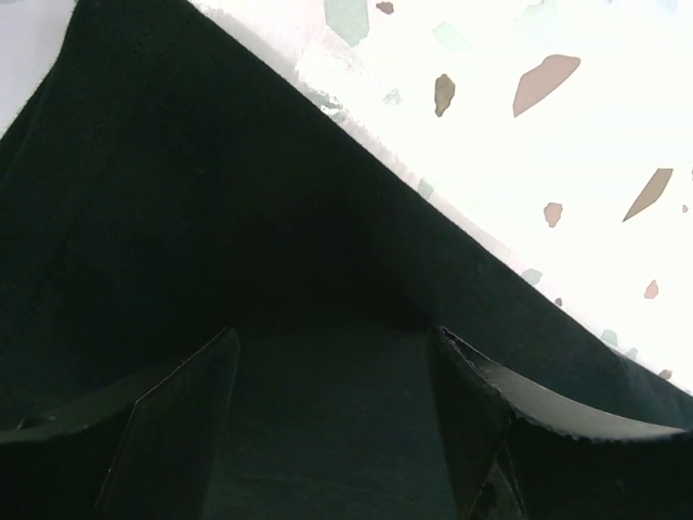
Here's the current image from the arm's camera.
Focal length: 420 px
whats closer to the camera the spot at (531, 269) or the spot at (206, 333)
spot at (206, 333)
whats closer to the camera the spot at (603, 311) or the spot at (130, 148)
spot at (130, 148)
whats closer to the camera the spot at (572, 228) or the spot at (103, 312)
spot at (103, 312)
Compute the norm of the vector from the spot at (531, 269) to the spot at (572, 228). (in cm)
2.3
